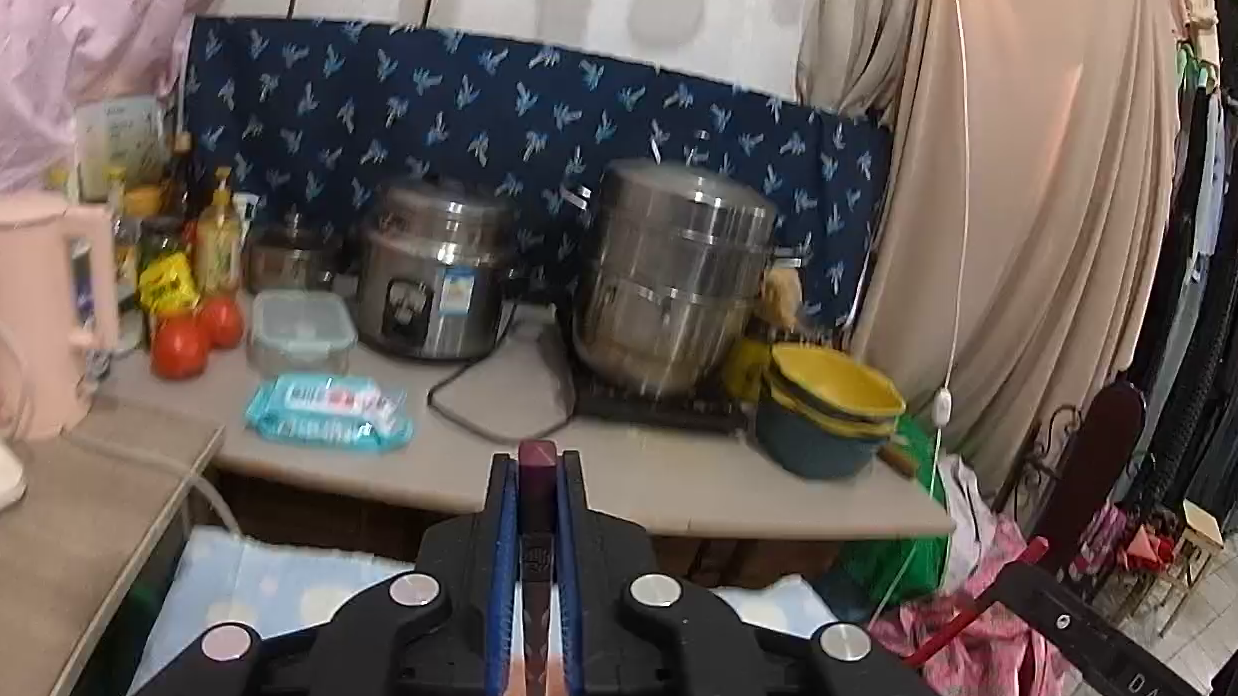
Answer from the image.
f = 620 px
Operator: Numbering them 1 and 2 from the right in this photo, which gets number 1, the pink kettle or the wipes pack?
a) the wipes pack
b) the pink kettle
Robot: a) the wipes pack
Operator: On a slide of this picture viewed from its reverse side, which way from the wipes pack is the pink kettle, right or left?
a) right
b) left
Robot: a) right
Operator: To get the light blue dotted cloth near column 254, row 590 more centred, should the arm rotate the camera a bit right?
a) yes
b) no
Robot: b) no
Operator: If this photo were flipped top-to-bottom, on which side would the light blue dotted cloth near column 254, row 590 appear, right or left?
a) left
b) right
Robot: a) left
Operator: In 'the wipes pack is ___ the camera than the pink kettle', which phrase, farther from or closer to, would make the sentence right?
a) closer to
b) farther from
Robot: b) farther from
